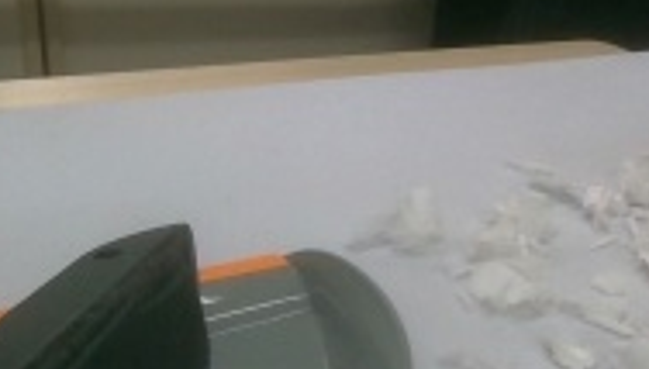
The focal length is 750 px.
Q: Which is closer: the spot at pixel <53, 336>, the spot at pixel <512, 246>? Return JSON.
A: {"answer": "spot at pixel <53, 336>"}
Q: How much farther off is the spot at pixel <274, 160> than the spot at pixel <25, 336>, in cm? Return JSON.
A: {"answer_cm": 32.0}
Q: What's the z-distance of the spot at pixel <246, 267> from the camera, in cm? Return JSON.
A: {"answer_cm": 29.4}
